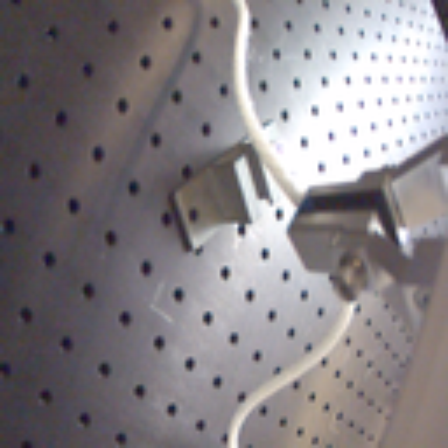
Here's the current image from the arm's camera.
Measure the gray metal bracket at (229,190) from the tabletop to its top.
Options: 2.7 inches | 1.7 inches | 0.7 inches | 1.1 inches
1.1 inches
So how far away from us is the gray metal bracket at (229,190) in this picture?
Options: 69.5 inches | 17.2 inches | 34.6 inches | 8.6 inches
8.6 inches
